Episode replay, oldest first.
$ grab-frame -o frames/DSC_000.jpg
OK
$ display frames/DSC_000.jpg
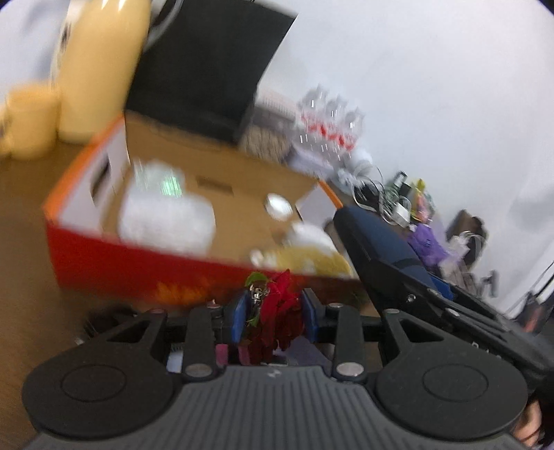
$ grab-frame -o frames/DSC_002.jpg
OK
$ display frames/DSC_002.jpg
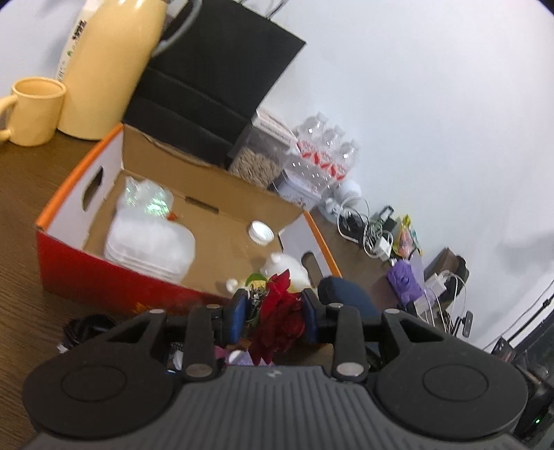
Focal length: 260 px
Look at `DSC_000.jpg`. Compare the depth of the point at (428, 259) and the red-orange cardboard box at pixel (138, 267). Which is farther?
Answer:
It's the point at (428, 259).
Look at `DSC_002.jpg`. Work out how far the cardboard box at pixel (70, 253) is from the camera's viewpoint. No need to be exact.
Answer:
About 129 millimeters.
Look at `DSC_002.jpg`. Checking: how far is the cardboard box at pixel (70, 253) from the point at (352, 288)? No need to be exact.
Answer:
Straight line: 234 millimeters.
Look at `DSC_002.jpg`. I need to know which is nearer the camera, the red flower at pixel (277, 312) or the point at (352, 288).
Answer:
Pretty sure it's the red flower at pixel (277, 312).
